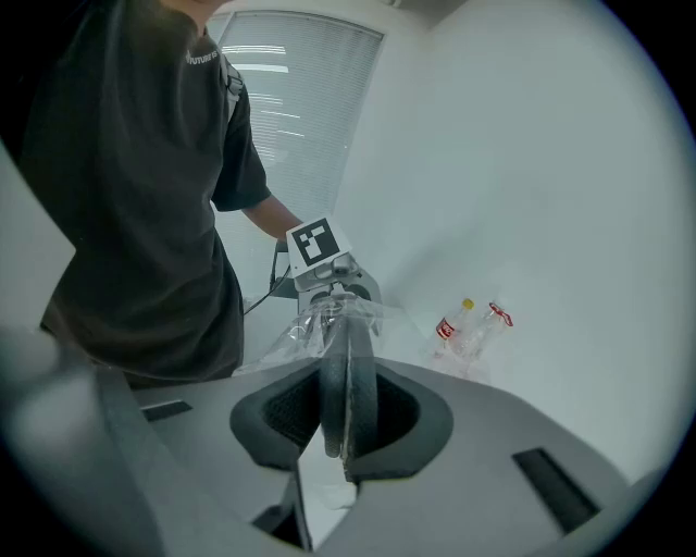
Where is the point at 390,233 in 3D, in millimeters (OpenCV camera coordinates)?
(191, -193, 696)

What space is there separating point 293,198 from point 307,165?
0.253 m

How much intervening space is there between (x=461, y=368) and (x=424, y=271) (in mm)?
328

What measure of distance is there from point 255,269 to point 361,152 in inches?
48.01

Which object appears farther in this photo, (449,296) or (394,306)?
(394,306)

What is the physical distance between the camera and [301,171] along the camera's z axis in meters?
1.008

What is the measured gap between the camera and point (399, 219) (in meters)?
0.639

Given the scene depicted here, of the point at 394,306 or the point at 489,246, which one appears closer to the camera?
the point at 489,246

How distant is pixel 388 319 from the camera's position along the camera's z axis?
0.615 m

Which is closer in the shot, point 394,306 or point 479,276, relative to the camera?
point 479,276

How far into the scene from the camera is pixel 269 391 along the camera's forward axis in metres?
0.059

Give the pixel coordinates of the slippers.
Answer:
[349,381]

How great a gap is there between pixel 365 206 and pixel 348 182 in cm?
35.7

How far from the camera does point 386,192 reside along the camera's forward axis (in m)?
0.706

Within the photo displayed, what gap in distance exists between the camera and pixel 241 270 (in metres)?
1.289

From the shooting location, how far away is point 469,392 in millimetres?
54

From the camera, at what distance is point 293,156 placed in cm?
94.2

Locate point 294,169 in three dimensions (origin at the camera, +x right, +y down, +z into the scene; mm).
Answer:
(-372, -751, 992)
